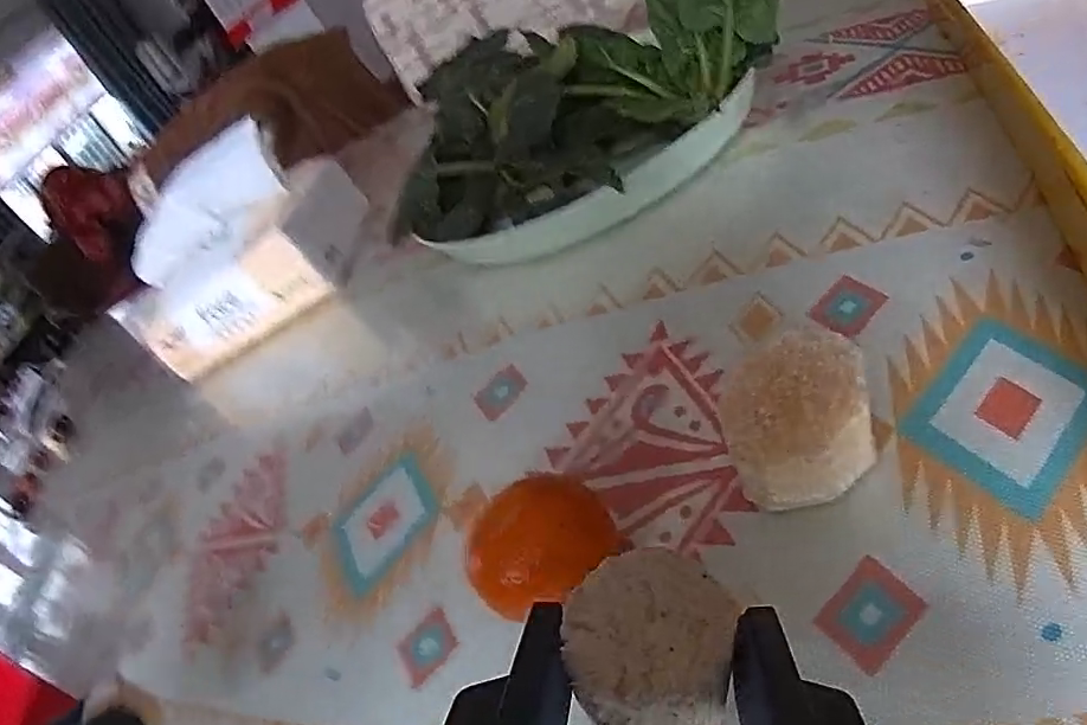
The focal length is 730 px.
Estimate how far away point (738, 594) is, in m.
0.15
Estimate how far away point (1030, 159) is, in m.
0.18
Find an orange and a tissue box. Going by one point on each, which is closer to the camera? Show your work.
Orange: pixel (547, 530), depth: about 15.2 cm
Tissue box: pixel (198, 321), depth: about 36.1 cm
Depths: 15.2 < 36.1
Answer: orange
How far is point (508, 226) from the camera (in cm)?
26.6
